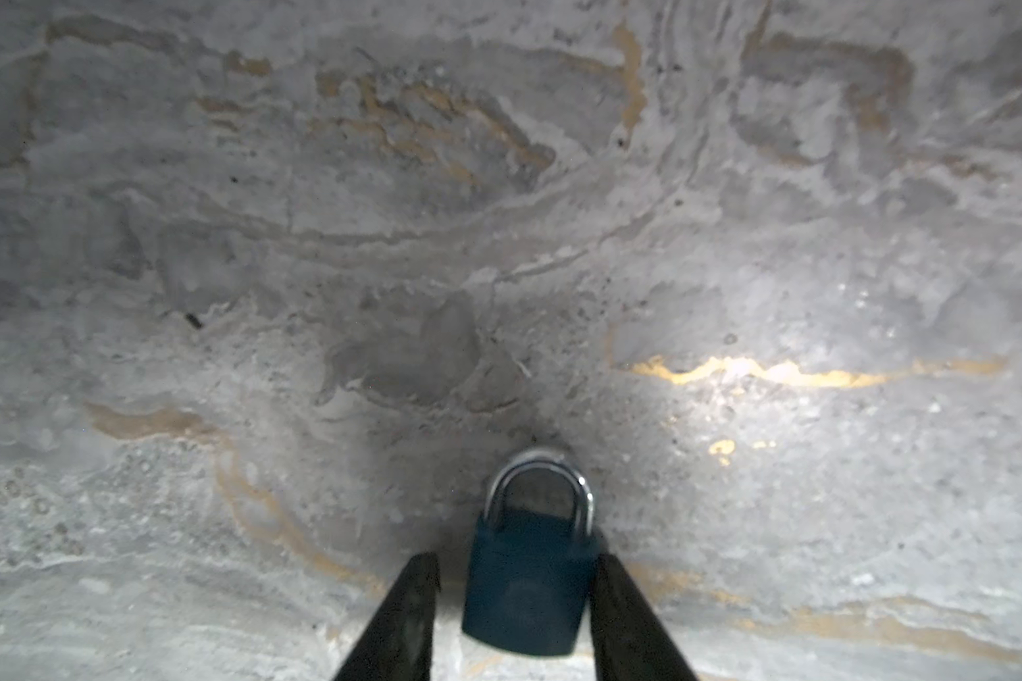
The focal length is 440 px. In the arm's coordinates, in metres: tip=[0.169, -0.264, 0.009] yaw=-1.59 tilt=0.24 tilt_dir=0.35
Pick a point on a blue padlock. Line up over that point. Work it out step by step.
Blue padlock: pixel (532, 565)
Spot straight below the gripper: (510, 589)
Error right in the picture ≈ 0.004 m
Error up in the picture ≈ 0.010 m
Picture right, in the arm's axes = (cos(yaw), sin(yaw)) = (cos(-1.59), sin(-1.59)) = (-0.019, -1.000)
Picture up, in the arm's axes = (-sin(yaw), cos(yaw)) = (1.000, -0.019)
Move = error right × picture right + error up × picture up = 0.004 × (-0.019, -1.000) + 0.010 × (1.000, -0.019) = (0.010, -0.004) m
New position = tip + move = (0.169, -0.264) + (0.010, -0.004) = (0.179, -0.268) m
Distance to move = √(0.010² + (-0.004)²) = 0.011 m
Lined up to begin with (within 0.02 m)? 0.011 < 0.02, so yes
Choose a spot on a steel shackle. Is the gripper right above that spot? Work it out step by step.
Steel shackle: pixel (540, 458)
Spot straight below the gripper: (510, 589)
Error right in the picture ≈ 0.005 m
Error up in the picture ≈ 0.028 m
Picture right, in the arm's axes = (cos(yaw), sin(yaw)) = (cos(-1.59), sin(-1.59)) = (-0.019, -1.000)
Picture up, in the arm's axes = (-sin(yaw), cos(yaw)) = (1.000, -0.019)
Move = error right × picture right + error up × picture up = 0.005 × (-0.019, -1.000) + 0.028 × (1.000, -0.019) = (0.028, -0.006) m
New position = tip + move = (0.169, -0.264) + (0.028, -0.006) = (0.197, -0.270) m
Distance to move = √(0.028² + (-0.006)²) = 0.029 m
Lined up (within 0.02 m)? 0.029 ≥ 0.02, so no
